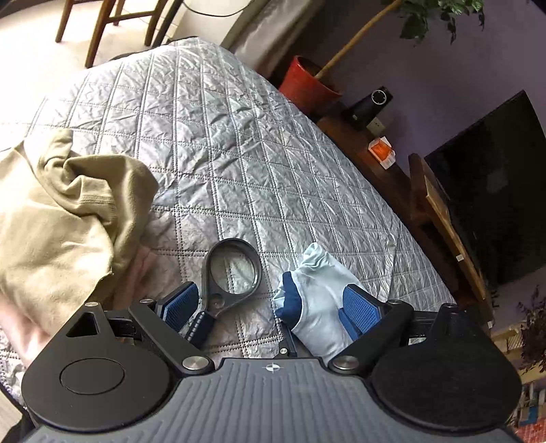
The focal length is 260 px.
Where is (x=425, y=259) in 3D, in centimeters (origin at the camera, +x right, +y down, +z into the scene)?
(42.0, 8.3, 60.6)

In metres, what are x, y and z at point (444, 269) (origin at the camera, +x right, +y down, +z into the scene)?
(0.866, 0.205, 1.063)

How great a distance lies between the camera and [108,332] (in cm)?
6.9

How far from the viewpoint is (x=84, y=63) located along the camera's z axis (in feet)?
2.255

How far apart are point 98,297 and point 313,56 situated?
1.289 m

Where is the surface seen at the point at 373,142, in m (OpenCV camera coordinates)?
(0.472, -0.401, 1.075)

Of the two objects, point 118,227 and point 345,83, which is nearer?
point 118,227

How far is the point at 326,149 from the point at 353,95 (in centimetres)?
85.8

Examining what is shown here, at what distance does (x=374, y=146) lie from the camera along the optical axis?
1.047 m

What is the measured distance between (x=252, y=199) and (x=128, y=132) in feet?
0.615

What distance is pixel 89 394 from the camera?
0.040 meters

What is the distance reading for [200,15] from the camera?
76.4 cm

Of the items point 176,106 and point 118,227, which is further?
point 176,106

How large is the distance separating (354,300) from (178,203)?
21.8 centimetres

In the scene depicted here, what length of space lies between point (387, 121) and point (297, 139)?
3.215ft

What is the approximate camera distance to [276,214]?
0.353m

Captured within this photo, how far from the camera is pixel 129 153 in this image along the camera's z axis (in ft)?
0.845

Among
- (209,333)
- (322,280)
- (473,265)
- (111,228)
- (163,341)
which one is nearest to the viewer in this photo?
(163,341)

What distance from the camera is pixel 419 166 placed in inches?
43.14

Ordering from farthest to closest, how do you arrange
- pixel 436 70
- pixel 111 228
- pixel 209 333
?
pixel 436 70 → pixel 209 333 → pixel 111 228

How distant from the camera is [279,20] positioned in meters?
0.759

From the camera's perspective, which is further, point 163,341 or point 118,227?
point 118,227

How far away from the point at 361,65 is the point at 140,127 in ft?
3.861
